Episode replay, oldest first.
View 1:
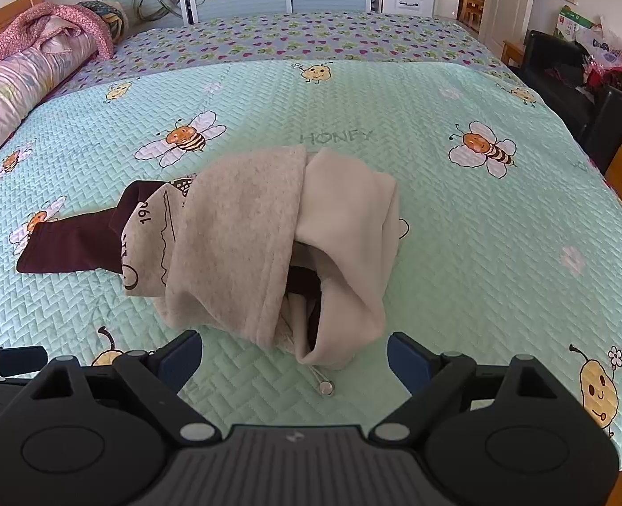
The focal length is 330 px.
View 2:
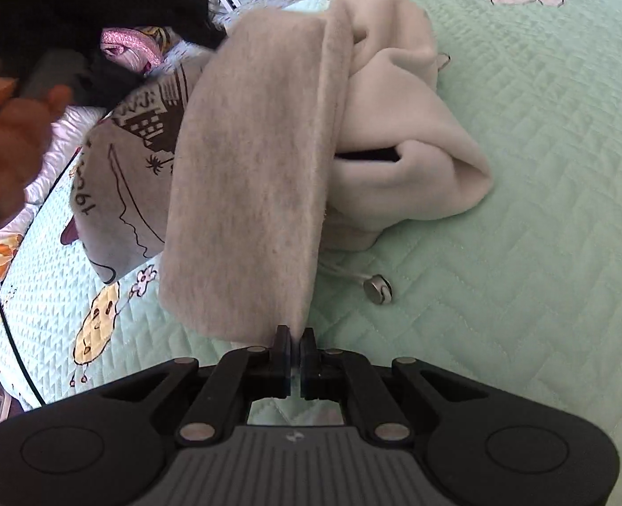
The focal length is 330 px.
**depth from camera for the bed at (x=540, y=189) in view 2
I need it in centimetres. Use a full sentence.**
Measured from the camera, the bed at (x=540, y=189) in view 2 is 14 centimetres away.

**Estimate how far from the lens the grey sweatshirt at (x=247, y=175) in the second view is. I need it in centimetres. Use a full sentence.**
Relative to the camera, the grey sweatshirt at (x=247, y=175) in the second view sits at a depth of 14 centimetres.

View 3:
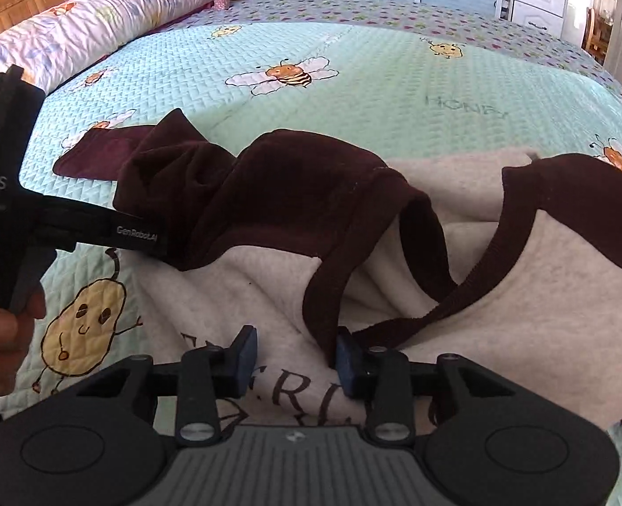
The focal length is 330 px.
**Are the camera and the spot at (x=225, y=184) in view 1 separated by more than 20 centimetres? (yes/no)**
Yes.

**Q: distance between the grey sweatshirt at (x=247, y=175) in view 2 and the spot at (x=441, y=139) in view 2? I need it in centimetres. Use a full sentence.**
The 3D distance between the grey sweatshirt at (x=247, y=175) in view 2 and the spot at (x=441, y=139) in view 2 comes to 8 centimetres.

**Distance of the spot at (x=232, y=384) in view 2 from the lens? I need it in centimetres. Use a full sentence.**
The range from the camera to the spot at (x=232, y=384) in view 2 is 7 centimetres.

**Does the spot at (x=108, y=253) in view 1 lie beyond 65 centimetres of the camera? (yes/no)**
No.

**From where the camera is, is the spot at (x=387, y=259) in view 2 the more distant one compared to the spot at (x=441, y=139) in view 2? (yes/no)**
Yes.

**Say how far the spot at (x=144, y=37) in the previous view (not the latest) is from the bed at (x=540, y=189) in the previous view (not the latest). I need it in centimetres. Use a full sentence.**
The Euclidean distance from the spot at (x=144, y=37) in the previous view (not the latest) to the bed at (x=540, y=189) in the previous view (not the latest) measures 156 centimetres.

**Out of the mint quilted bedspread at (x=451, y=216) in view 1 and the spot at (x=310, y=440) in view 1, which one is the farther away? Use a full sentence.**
Comparing the mint quilted bedspread at (x=451, y=216) in view 1 with the spot at (x=310, y=440) in view 1, the object at greater depth is the mint quilted bedspread at (x=451, y=216) in view 1.

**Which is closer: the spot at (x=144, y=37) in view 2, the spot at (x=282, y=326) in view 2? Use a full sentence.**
In the comparison between the spot at (x=144, y=37) in view 2 and the spot at (x=282, y=326) in view 2, the closer to the camera is the spot at (x=282, y=326) in view 2.

